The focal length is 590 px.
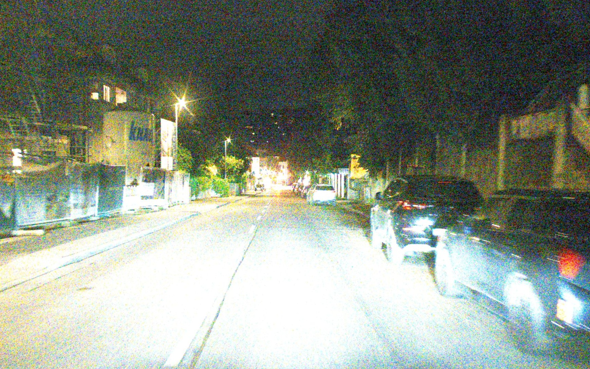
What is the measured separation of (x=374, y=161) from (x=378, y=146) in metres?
0.98

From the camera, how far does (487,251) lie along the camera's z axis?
6603 mm

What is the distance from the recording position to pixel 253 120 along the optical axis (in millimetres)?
73225

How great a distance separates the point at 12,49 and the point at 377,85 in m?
16.2

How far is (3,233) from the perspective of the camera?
1442 cm

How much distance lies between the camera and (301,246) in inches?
543

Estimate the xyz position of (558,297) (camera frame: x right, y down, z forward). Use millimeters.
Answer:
(2232, 908, 4986)

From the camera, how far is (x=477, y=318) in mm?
6657

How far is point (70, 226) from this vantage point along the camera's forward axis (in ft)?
58.5

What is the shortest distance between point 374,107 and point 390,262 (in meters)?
13.5

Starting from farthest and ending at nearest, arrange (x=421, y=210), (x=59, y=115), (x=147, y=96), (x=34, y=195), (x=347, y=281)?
(x=147, y=96) → (x=59, y=115) → (x=34, y=195) → (x=421, y=210) → (x=347, y=281)

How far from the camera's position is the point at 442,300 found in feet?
24.7

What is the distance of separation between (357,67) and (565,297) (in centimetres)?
2113

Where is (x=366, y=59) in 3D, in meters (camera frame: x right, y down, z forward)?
(2.90, -4.81, 23.61)

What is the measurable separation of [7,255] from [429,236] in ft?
25.7

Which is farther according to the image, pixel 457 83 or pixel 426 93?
pixel 426 93

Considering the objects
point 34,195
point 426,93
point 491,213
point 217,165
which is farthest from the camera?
point 217,165

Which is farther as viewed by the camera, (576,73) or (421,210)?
(576,73)

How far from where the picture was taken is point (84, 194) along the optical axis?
19612mm

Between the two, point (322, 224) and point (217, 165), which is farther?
point (217, 165)

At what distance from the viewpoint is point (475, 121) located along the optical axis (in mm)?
21058

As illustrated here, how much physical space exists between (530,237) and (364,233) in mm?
11914

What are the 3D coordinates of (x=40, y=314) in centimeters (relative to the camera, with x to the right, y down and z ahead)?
(-295, 144, 687)
